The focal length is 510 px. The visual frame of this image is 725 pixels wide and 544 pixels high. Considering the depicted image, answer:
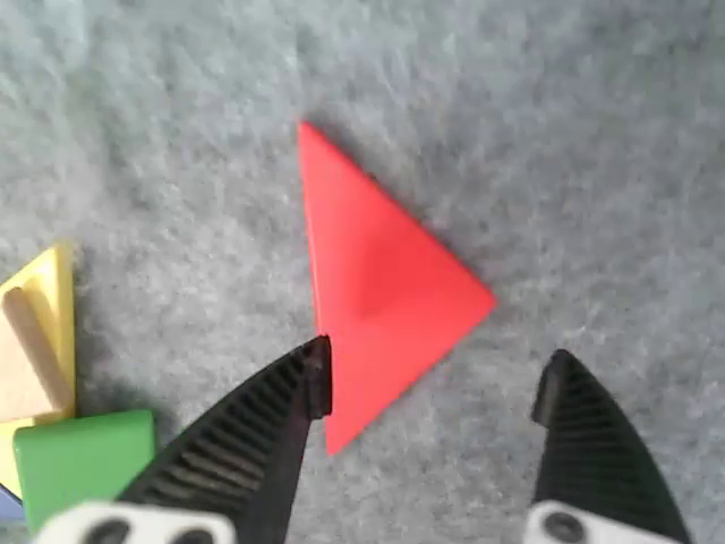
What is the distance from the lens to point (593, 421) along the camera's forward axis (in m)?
0.096

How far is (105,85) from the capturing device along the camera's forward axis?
4.94 inches

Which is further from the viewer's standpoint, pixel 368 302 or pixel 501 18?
pixel 368 302

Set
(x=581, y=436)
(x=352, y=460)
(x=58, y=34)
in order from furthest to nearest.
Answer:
(x=352, y=460) > (x=58, y=34) > (x=581, y=436)

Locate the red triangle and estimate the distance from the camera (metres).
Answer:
(378, 295), 0.147 metres

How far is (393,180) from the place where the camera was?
0.136 m

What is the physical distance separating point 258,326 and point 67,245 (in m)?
0.056

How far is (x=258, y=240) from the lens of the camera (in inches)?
5.50

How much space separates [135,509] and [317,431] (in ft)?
0.304

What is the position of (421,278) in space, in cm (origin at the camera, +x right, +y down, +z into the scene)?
(1.8, 0.3, 14.5)

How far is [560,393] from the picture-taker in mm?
104

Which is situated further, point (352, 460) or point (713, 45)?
point (352, 460)

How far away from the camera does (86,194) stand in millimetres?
135

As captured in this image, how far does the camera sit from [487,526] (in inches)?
6.84

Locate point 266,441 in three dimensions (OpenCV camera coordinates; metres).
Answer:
(-0.016, 0.031, 0.091)

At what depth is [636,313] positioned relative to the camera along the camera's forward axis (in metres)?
0.152

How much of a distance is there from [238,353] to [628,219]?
116 millimetres

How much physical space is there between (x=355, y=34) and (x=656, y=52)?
0.245 ft
